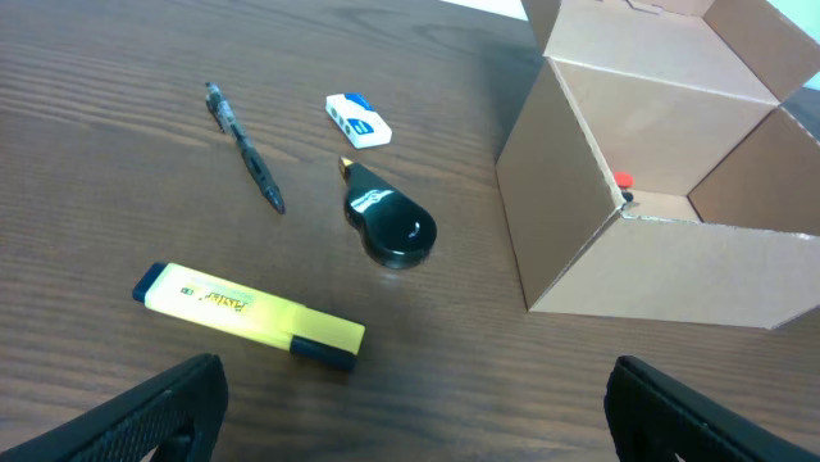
If the hand keeps moving straight where it points, how far until the fingertips are level with the highlighter at (177, 290) in cm? Roughly is fine. Say it as you would aloud.
Answer:
Ten centimetres.
up/down in my cam frame to face the pen at (214, 100)
Answer:
Up.
what's the in-plane offset to the eraser at (363, 126) from the tool tip's line
[cm] Roughly is fine. Say it as you would aloud.
Answer:
Left four centimetres; up one centimetre.
